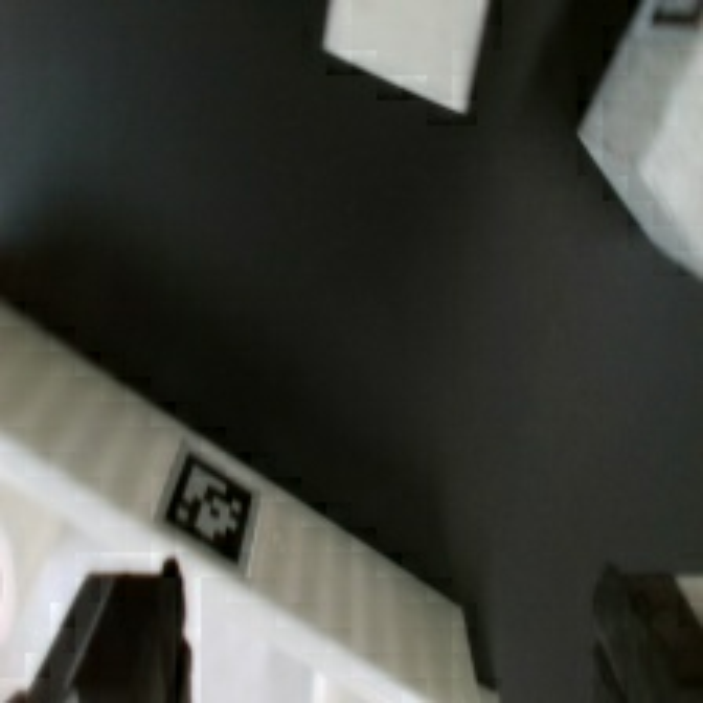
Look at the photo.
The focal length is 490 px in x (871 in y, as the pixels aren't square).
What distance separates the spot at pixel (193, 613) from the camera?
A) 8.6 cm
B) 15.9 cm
B)

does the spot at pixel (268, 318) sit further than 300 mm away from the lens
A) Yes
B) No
B)

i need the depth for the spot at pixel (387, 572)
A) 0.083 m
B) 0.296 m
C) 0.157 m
C)

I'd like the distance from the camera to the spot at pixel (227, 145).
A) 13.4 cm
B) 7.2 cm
A)

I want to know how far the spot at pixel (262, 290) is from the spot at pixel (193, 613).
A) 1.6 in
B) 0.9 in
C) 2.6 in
C)

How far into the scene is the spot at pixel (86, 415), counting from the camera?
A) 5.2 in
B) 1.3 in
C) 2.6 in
A)

